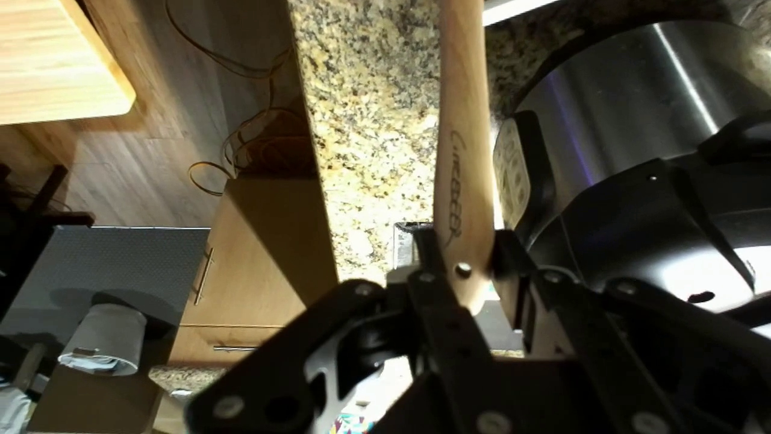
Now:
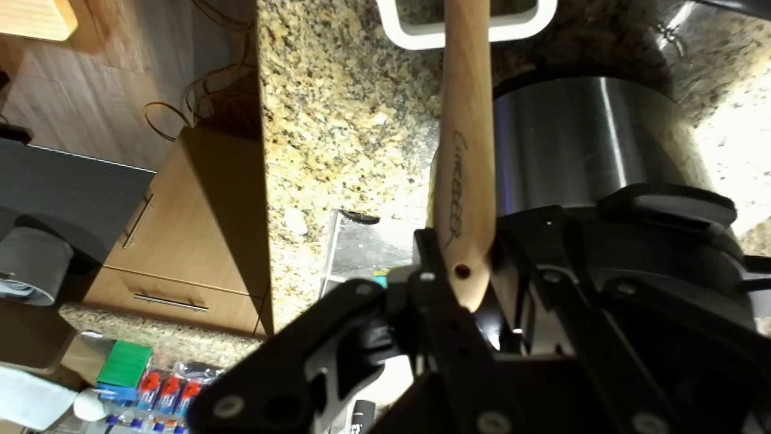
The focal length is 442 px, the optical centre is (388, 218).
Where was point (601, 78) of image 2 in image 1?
[656, 25]
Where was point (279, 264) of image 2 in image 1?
hidden
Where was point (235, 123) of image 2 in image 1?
[273, 166]
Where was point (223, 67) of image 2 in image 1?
[253, 116]
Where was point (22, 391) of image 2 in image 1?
out of view
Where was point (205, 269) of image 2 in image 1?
[274, 310]
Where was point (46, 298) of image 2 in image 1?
[130, 367]
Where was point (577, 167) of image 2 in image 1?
[659, 118]
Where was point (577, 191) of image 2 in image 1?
[666, 144]
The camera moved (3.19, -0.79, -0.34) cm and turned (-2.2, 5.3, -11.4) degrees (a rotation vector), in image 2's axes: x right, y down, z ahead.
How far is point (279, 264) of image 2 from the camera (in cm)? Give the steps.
Same point in image 1: hidden, so can't triangulate
Depth by eye ~ 79.1 cm
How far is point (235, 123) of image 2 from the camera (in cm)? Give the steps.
Same point in image 1: (273, 166)
Lens distortion: small
Corrected for the turn = (273, 166) rotated by (2.2, -5.3, 11.4) degrees = (242, 120)
Shift in x = 242 - 235 = 7 px, too small to triangulate
Depth by eye ~ 172.9 cm
